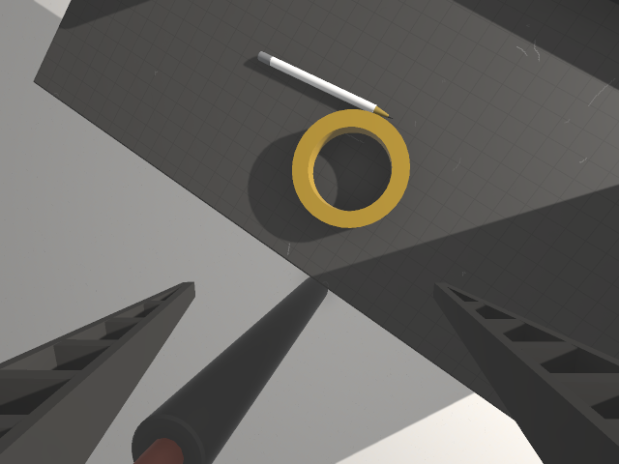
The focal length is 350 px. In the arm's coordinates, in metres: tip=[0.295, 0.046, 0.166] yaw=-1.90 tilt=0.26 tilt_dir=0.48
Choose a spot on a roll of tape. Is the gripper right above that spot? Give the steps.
Roll of tape: pixel (337, 129)
Where the gripper would land: (352, 246)
Error right in the picture: about -0.012 m
Error up in the picture: about 0.110 m
Picture right, in the arm's axes = (cos(yaw), sin(yaw)) = (cos(-1.90), sin(-1.90)) = (-0.323, -0.946)
Picture up, in the arm's axes = (-sin(yaw), cos(yaw)) = (0.946, -0.323)
Move = error right * picture right + error up * picture up = -0.012 * (-0.323, -0.946) + 0.110 * (0.946, -0.323) = (0.108, -0.024) m
New position = tip + move = (0.295, 0.046) + (0.108, -0.024) = (0.403, 0.022) m
Distance to move = sqrt(0.108^2 + (-0.024)^2) = 0.111 m
Lined up (within 0.02 m)? 0.111 >= 0.02, so no
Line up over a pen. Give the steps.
Pen: pixel (321, 84)
Where the gripper would land: (352, 246)
Error right in the picture: about -0.029 m
Error up in the picture: about 0.156 m
Picture right, in the arm's axes = (cos(yaw), sin(yaw)) = (cos(-1.90), sin(-1.90)) = (-0.323, -0.946)
Picture up, in the arm's axes = (-sin(yaw), cos(yaw)) = (0.946, -0.323)
Move = error right * picture right + error up * picture up = -0.029 * (-0.323, -0.946) + 0.156 * (0.946, -0.323) = (0.157, -0.023) m
New position = tip + move = (0.295, 0.046) + (0.157, -0.023) = (0.452, 0.023) m
Distance to move = sqrt(0.157^2 + (-0.023)^2) = 0.159 m
Already lined up (within 0.02 m)? 0.159 >= 0.02, so no
